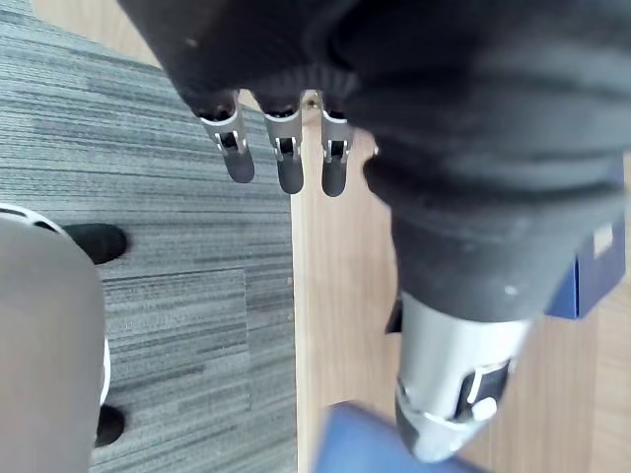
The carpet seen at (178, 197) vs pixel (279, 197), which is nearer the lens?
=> carpet seen at (178, 197)
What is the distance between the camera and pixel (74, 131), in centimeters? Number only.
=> 48.5
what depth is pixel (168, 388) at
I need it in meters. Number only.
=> 0.565
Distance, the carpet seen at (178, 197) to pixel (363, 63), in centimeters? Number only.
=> 60.1
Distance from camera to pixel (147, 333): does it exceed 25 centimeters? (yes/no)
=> yes
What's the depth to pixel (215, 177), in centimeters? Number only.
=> 61.1
